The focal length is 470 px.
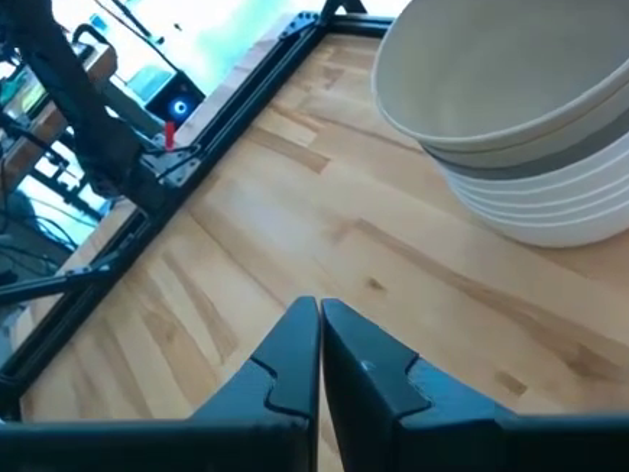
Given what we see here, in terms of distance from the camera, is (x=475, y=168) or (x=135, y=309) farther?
(x=135, y=309)

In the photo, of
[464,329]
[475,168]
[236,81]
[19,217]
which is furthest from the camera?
[19,217]

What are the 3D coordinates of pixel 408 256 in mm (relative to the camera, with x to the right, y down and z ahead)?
(85, 19, 438)

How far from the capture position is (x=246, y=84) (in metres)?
0.75

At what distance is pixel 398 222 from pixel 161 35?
348.9cm

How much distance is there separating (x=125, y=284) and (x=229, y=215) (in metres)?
0.20

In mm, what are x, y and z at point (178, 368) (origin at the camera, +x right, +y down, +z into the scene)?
(-153, 149, 523)

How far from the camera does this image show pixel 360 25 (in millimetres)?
674

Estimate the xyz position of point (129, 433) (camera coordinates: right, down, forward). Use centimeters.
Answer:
(-1.4, 1.4, 3.4)

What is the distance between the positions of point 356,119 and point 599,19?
0.29 meters

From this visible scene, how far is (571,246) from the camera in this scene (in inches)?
13.57

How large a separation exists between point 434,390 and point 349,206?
0.45 m

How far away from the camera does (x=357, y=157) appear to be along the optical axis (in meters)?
0.55

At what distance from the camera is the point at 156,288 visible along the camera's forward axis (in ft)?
2.06

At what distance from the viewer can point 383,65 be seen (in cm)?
32.6

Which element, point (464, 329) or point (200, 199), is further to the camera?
point (200, 199)

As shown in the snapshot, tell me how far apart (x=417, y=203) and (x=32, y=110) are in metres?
1.49

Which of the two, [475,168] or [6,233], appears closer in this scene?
[475,168]

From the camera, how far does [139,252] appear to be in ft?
2.28

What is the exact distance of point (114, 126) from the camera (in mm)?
594

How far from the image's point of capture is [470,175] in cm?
31.0

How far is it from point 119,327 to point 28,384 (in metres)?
0.19

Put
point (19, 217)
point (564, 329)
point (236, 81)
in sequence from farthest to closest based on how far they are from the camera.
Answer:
point (19, 217), point (236, 81), point (564, 329)
